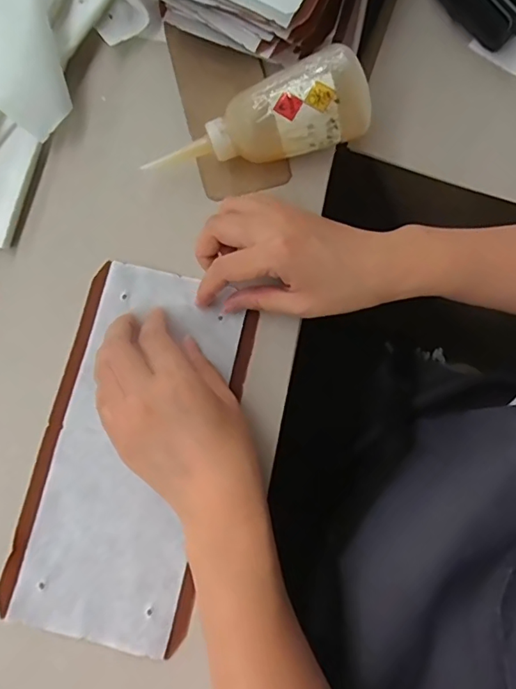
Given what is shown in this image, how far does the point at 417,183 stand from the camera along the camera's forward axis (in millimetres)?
427

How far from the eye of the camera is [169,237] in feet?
1.39

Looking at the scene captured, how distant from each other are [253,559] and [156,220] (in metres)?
0.27

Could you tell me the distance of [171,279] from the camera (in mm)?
384

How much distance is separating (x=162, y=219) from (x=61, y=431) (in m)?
0.18

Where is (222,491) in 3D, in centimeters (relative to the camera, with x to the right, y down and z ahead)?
(-2.1, 8.3, 30.4)

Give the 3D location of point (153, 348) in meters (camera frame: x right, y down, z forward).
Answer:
(-0.068, 0.001, 0.329)

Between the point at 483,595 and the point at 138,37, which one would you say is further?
the point at 138,37

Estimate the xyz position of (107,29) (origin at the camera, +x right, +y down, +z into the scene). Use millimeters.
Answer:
(-125, -261, 398)

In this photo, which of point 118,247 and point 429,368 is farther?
point 429,368

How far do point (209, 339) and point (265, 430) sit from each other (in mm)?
78

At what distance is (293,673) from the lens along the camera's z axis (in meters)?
0.30

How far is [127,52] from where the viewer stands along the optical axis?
40.7cm

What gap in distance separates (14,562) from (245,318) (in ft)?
0.75

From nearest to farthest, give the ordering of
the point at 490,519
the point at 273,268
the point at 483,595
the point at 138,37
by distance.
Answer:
the point at 483,595, the point at 490,519, the point at 273,268, the point at 138,37

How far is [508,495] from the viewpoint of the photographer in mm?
272

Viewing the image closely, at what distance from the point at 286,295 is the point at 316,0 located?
21.8cm

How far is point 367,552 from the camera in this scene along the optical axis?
34.9 centimetres

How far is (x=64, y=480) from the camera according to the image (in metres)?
0.36

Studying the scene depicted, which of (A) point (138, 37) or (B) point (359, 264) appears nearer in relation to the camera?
(B) point (359, 264)

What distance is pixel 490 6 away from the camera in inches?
16.58

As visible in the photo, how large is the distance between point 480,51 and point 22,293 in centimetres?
44.5

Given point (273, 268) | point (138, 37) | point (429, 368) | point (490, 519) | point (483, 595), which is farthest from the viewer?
point (429, 368)
